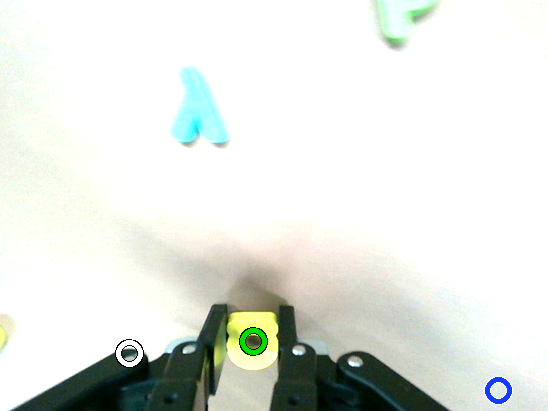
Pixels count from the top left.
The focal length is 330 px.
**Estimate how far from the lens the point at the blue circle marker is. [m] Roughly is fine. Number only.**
0.16

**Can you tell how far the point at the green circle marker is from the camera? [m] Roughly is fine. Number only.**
0.16

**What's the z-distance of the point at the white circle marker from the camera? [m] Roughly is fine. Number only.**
0.11

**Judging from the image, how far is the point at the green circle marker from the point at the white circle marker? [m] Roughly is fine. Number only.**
0.06

